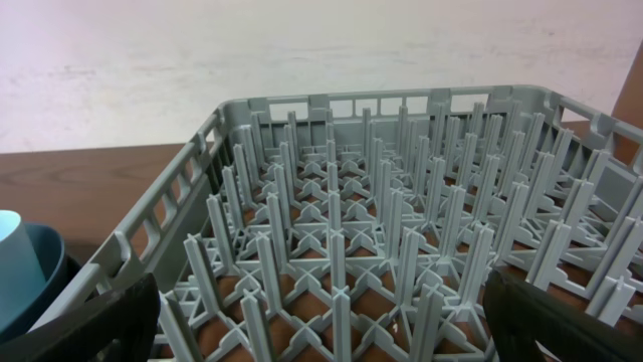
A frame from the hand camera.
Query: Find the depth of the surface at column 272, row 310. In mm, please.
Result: The surface at column 272, row 310 sits about 272 mm away.
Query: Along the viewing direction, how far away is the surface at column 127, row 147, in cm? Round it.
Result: About 62 cm.
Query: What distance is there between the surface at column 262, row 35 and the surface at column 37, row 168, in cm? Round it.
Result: I'd say 46 cm.
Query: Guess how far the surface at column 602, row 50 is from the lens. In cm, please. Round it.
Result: I'd say 54 cm.
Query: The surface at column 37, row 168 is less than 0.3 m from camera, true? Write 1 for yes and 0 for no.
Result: 0
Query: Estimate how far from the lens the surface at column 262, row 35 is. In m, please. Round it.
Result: I'd estimate 0.53 m.
